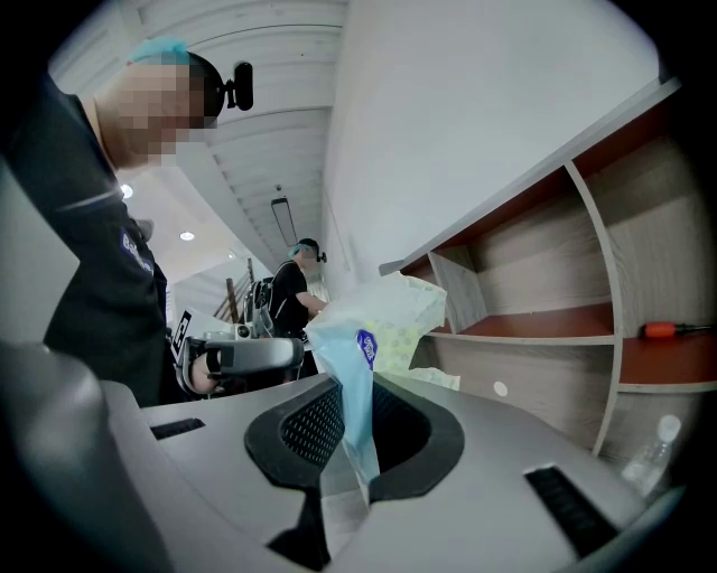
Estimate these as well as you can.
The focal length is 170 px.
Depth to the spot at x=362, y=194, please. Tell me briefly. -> 38.8 in, roughly.
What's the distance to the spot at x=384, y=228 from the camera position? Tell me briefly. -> Somewhere near 33.1 in.
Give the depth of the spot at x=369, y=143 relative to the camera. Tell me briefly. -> It's 28.6 in away.
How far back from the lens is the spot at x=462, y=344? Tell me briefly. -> 19.7 in.
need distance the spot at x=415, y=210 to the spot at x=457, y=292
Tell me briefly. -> I'd say 14.4 in.
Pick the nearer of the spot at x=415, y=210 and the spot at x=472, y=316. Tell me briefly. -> The spot at x=472, y=316, by the look of it.
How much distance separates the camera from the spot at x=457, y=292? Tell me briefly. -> Roughly 14.5 in.
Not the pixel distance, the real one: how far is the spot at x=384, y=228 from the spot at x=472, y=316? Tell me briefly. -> approx 24.3 in
